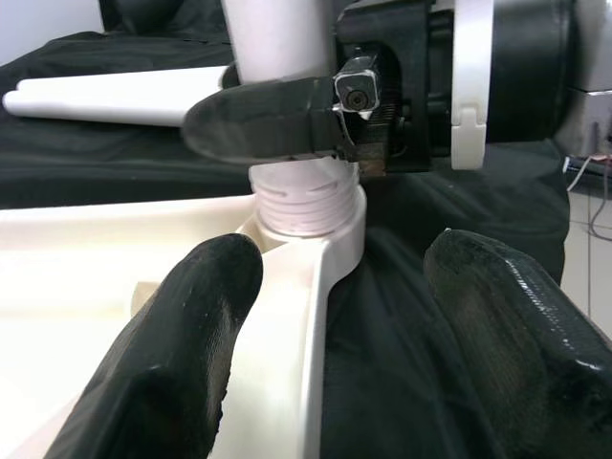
**From the camera's viewpoint, is the surface at 6,113 closer in than the surface at 492,319?**
no

**How far does the camera sit from the surface at 401,352? Tell me briefly.**
Around 160 millimetres.

**At what distance from the camera does the surface at 304,33 appear? Tell me briefly.**
About 113 millimetres from the camera.

**Between the surface at 466,99 and the surface at 452,440, which is further from where the shot was taken? Answer in a sentence.**
The surface at 452,440 lies farther out.

**What is the depth value of the surface at 412,24? Answer in a sentence.**
Its depth is about 101 millimetres.

**Find the real distance, not the image one, between the surface at 6,113 and the surface at 304,33. Tell me briefly.**
375 millimetres

